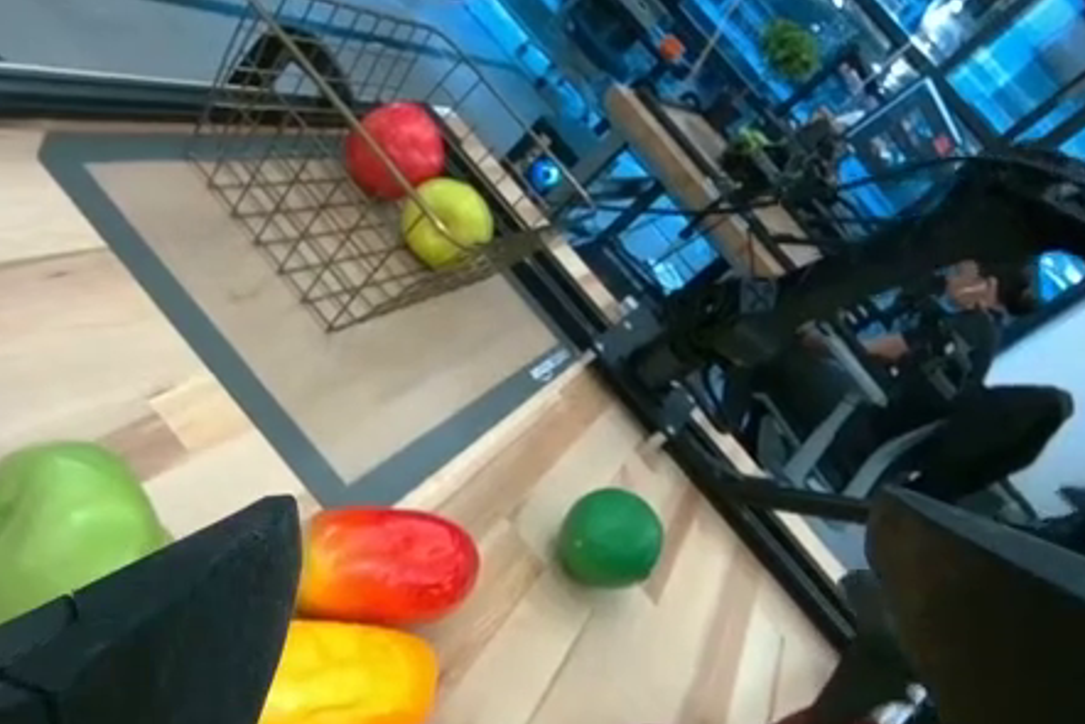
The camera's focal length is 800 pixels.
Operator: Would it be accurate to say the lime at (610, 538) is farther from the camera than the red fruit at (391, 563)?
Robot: Yes
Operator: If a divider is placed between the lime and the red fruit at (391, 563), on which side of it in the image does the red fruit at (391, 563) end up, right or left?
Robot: Left
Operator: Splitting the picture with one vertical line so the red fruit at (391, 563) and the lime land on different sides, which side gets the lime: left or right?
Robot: Right
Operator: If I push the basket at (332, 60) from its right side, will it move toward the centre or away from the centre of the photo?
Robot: Away from the centre
